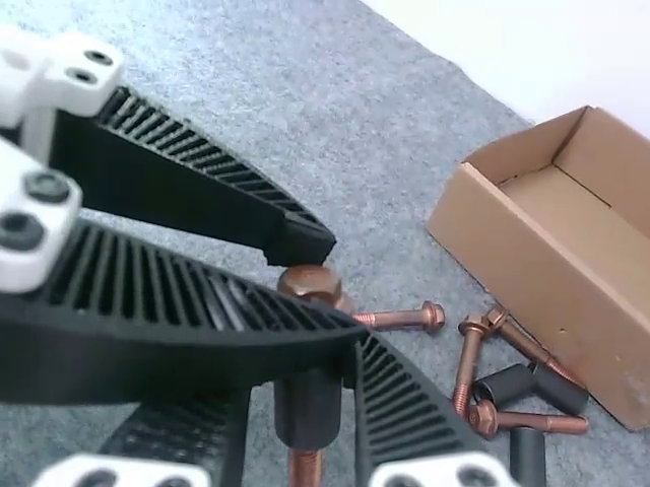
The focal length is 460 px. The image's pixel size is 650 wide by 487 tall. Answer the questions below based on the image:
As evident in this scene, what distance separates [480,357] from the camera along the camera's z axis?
0.293 metres

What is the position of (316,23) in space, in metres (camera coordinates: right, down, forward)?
(-0.021, -0.254, 0.531)

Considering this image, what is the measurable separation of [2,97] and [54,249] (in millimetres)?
31

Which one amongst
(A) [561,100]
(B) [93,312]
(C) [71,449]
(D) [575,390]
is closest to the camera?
(B) [93,312]

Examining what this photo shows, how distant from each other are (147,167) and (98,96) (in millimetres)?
17

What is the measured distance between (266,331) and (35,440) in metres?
0.189

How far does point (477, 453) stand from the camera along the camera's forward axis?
7.9cm

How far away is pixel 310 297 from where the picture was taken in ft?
0.386

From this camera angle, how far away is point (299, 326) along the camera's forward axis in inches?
4.09

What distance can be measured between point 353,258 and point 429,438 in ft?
0.784

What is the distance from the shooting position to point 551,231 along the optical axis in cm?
38.1

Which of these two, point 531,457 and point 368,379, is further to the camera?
point 531,457

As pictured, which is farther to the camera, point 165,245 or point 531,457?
point 165,245

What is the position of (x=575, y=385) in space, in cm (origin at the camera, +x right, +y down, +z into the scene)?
(14.6, 8.6, 27.9)

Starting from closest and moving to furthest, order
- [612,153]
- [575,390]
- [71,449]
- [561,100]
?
[71,449], [575,390], [612,153], [561,100]

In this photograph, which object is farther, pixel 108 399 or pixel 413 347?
pixel 413 347

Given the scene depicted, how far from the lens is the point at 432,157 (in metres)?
0.414

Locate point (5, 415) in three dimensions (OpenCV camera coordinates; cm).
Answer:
(-15.8, 8.3, 21.9)

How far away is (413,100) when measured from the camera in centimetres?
46.9

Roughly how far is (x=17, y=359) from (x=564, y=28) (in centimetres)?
50.6

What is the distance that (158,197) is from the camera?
0.108m

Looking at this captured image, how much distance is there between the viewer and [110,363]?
0.074 metres

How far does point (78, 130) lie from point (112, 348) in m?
0.051
